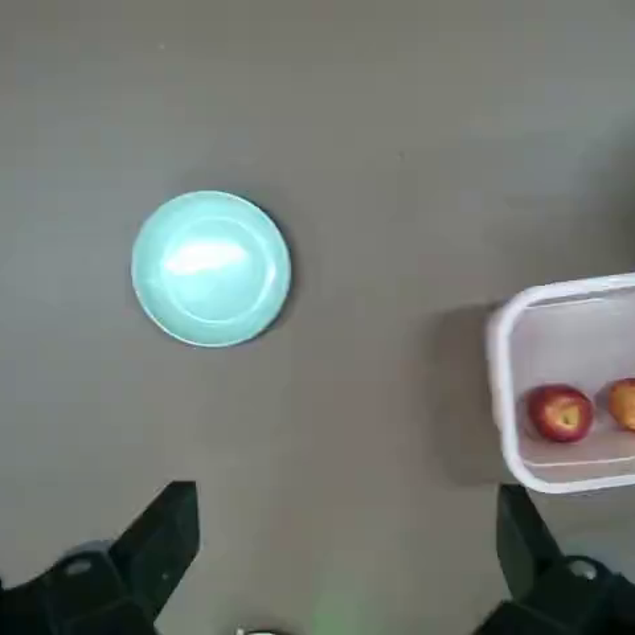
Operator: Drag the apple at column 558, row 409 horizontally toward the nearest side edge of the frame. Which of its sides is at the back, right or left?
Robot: left
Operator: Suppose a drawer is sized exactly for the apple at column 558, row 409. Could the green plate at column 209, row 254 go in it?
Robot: no
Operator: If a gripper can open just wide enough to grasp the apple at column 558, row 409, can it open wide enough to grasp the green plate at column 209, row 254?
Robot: no
